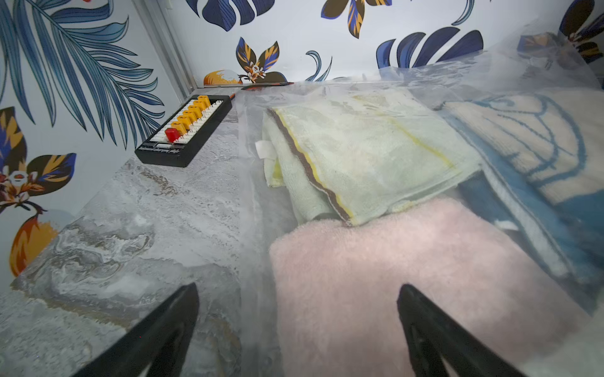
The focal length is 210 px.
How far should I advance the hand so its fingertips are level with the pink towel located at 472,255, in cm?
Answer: 4.0 centimeters more.
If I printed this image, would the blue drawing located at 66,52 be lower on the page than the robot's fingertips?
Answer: No.
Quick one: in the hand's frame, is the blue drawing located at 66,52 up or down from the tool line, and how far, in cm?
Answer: The up/down offset of the blue drawing located at 66,52 from the tool axis, in the tool frame, is 10.1 centimeters up.
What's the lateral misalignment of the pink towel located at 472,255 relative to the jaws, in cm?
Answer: 11.4 centimeters to the right, approximately.
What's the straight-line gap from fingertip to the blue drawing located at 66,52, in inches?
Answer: The fingertips are 14.9 inches from the blue drawing located at 66,52.
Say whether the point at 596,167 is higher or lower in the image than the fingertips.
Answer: The point at 596,167 is higher in the image.
